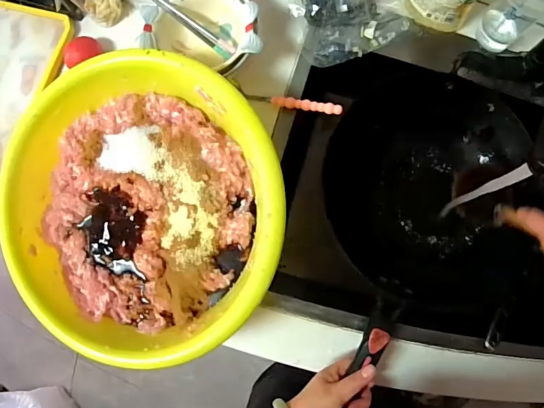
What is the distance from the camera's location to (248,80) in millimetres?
621

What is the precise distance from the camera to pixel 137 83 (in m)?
0.503

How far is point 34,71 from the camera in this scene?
587mm

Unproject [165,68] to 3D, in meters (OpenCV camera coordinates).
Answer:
(-0.124, -0.149, 0.459)

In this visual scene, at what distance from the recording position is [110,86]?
49.6cm

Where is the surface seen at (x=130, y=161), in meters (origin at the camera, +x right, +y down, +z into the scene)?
(-0.172, -0.046, 0.496)

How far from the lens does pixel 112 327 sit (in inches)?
18.08

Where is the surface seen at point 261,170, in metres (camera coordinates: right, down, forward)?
(-0.010, -0.034, 0.437)

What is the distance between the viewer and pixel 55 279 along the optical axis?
1.589 feet

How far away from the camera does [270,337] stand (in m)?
0.537

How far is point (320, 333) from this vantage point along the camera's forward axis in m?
0.540

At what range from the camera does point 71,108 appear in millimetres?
491
